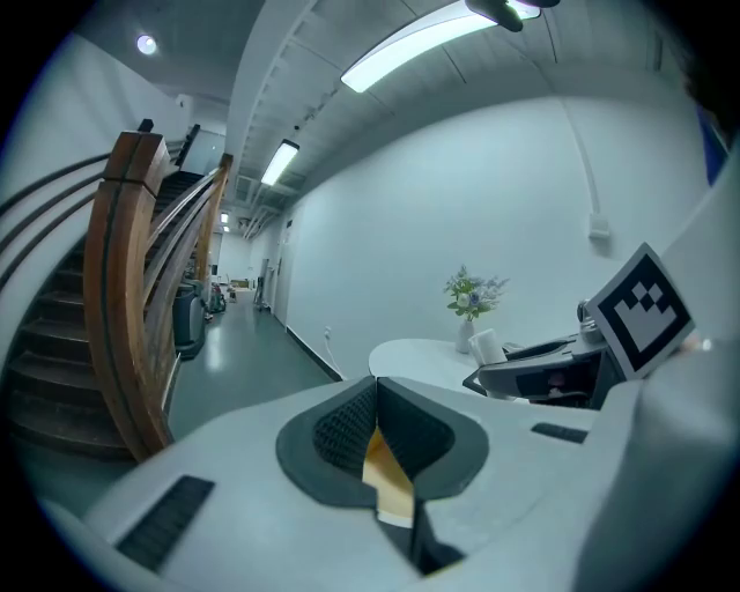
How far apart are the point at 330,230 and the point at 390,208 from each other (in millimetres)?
811

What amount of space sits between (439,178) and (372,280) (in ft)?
2.59

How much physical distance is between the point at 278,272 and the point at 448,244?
3008 mm

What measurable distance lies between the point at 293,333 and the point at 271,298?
1414 mm

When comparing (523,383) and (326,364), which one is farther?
(326,364)

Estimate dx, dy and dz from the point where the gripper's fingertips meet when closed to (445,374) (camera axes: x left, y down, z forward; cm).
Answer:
(-19.0, 16.9, 32.2)

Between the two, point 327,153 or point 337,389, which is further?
point 327,153

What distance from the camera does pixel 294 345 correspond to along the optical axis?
203.4 cm

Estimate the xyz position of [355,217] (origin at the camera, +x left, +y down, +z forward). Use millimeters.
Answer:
(155, -653, 1441)

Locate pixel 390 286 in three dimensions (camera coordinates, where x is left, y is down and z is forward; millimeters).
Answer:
(-109, -44, 1115)

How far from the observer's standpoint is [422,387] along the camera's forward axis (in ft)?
0.28

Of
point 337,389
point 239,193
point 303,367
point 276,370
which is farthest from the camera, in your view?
point 239,193

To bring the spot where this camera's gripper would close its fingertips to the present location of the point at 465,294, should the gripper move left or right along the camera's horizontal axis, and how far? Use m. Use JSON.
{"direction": "right", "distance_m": 0.275}

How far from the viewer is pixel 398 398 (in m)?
0.08

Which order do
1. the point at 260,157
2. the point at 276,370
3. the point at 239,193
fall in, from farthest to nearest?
the point at 239,193, the point at 260,157, the point at 276,370

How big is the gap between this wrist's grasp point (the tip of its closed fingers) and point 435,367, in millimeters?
434

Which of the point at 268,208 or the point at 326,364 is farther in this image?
the point at 268,208

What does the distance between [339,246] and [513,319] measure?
1.43 m

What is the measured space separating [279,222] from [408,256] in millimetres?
3470

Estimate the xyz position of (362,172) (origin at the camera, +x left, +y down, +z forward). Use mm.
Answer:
(101, -1122, 1438)

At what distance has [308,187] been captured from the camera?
239.7 cm

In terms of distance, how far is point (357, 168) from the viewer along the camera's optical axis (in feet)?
4.91

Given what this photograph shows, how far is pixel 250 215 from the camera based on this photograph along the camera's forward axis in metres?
3.51

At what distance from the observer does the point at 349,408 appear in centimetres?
7.5

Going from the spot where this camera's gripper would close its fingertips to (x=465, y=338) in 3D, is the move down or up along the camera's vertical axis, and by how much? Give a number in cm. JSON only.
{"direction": "down", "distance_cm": 11.9}

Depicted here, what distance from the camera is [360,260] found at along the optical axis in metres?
1.34

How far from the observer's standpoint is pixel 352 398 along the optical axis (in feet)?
0.25
